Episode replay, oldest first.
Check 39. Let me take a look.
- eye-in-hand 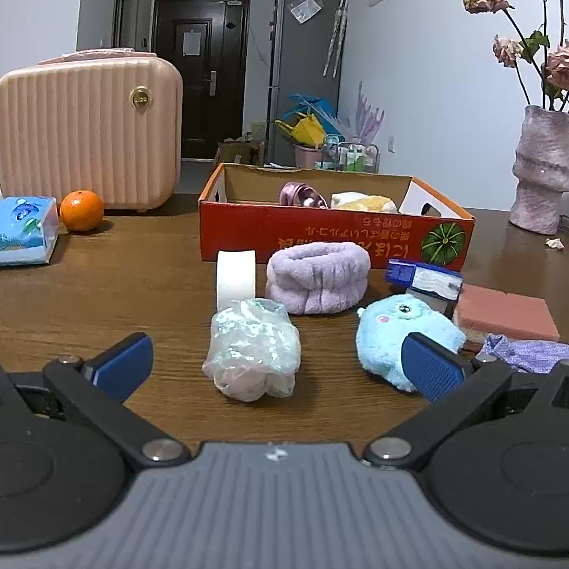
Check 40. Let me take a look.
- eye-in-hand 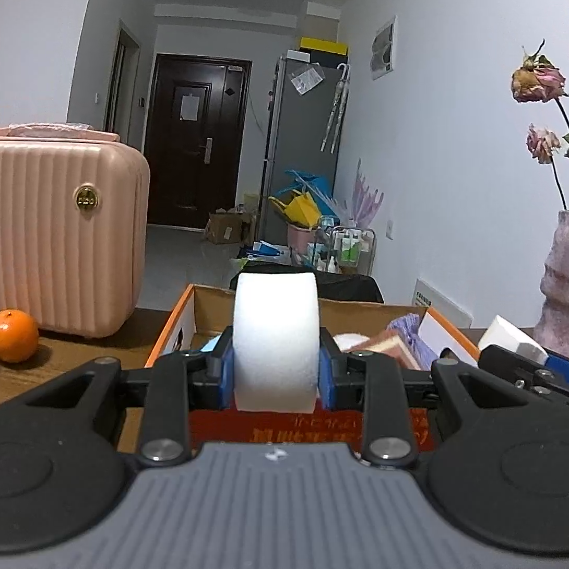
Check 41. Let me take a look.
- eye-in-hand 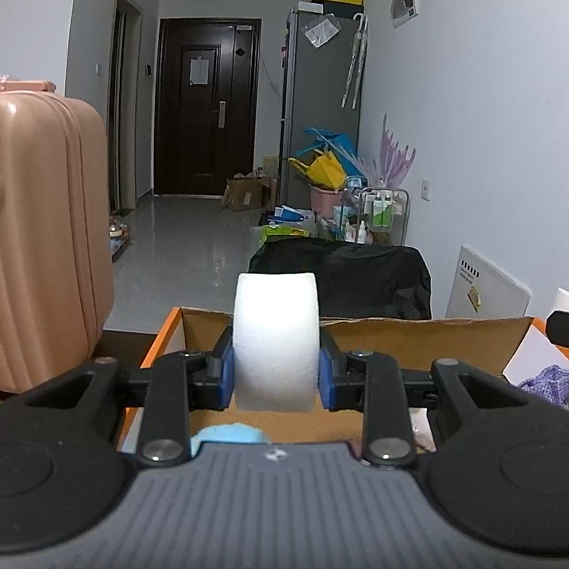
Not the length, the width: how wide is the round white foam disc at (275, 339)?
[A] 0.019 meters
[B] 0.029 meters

B

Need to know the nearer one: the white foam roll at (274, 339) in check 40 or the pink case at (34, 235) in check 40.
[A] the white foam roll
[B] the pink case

A

